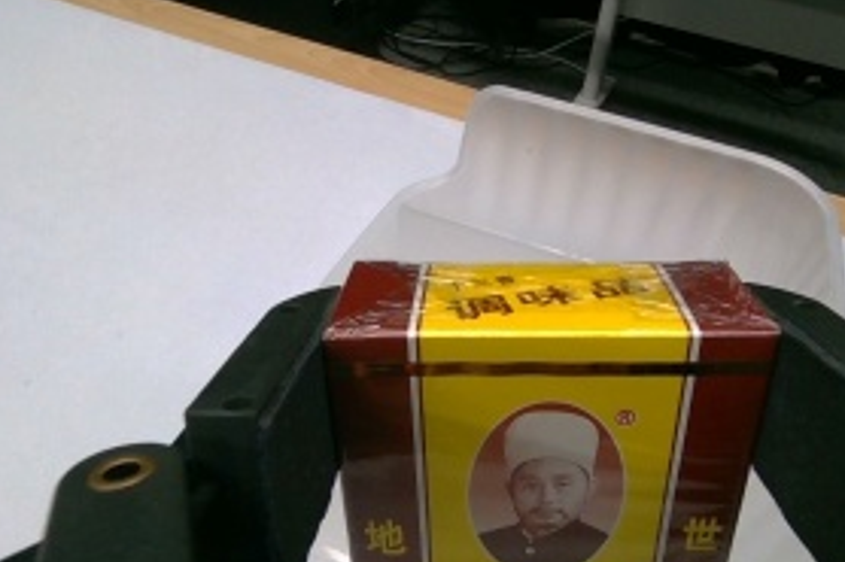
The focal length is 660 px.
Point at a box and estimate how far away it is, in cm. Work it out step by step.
Pixel: (551, 384)
Edges: (344, 455), (749, 455)
Apparent size = 749 - 344 = 405 px
Real size ≈ 5.4 cm
Distance = focal length × real size / apparent size = 660 × 5.4 / 405 = 8.8 cm
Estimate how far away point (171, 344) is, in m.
0.26
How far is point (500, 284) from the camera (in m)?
0.09
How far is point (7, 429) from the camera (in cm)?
22.3
